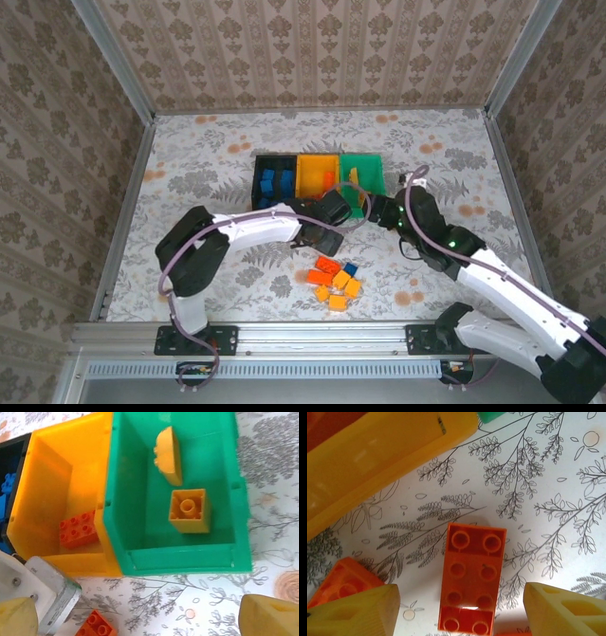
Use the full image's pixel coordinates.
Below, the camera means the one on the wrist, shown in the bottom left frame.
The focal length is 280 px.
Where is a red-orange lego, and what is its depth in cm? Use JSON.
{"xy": [78, 529], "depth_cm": 33.5}
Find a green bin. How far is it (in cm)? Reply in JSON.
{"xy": [175, 560], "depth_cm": 25.1}
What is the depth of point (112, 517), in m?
0.250
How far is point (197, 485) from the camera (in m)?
0.313
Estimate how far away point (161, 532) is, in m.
0.307
